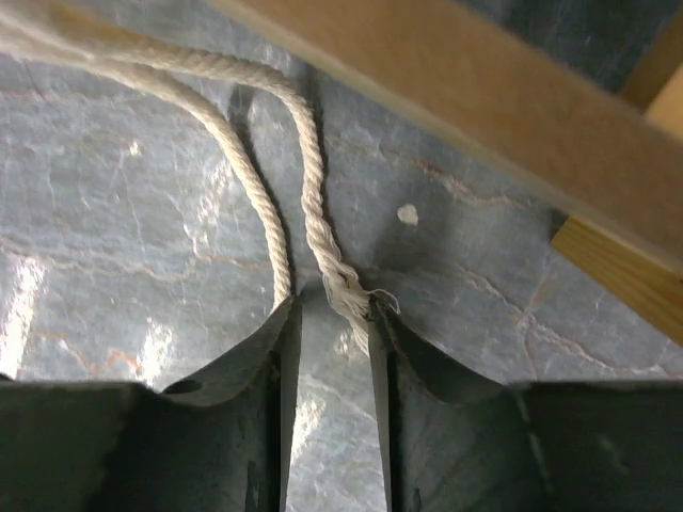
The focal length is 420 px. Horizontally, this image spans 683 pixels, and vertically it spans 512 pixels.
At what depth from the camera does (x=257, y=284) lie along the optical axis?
156 mm

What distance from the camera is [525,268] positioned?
142mm

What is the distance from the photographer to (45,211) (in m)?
0.16

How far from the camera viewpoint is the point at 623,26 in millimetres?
118

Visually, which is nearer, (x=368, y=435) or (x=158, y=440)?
(x=158, y=440)

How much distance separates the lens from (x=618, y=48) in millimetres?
119

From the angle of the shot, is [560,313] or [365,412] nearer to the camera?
[560,313]

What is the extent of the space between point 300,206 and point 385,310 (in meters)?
0.05

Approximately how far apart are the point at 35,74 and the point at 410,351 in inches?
6.09

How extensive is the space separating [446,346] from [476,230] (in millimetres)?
45

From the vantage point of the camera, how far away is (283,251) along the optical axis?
149mm

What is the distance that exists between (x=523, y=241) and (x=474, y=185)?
0.03 m

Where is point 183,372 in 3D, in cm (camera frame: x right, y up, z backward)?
(-6.5, -4.8, -17.2)

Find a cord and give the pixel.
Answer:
[314, 213]

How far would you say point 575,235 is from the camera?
0.403ft

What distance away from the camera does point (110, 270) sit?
16.2 cm

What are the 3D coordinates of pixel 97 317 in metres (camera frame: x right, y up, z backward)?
(-0.099, -0.025, -0.169)
